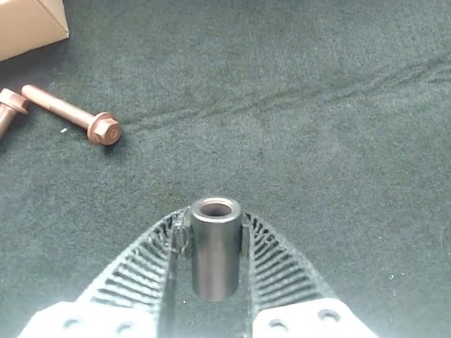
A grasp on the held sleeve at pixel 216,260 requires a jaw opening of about 1.9 cm.
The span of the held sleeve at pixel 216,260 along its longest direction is 4.1 cm.
